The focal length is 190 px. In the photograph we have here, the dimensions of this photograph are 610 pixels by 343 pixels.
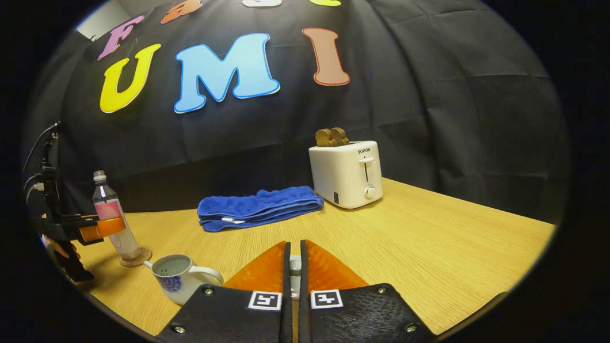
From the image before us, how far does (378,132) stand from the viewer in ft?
2.27

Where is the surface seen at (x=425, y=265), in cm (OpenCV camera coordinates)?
(15.4, 13.6, 16.7)

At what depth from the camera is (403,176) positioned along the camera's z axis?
2.155 ft

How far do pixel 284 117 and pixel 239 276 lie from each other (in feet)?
1.96

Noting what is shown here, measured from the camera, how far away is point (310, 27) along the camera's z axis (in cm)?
59.1

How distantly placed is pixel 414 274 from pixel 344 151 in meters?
0.30

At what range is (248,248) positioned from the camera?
0.978 feet

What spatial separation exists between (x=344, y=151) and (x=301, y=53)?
1.748ft

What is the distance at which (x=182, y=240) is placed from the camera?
0.33m

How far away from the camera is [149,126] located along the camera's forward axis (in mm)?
485

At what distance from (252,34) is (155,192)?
0.82 meters

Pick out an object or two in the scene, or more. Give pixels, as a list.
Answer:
- teapot (176, 276)
- counter (442, 250)

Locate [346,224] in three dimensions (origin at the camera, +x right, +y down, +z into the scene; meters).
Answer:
(0.084, 0.120, 0.349)

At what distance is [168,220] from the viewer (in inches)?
18.03

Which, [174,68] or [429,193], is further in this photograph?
[174,68]

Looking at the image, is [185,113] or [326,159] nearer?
[326,159]

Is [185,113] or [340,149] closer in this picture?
[340,149]

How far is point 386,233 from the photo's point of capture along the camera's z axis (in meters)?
0.28
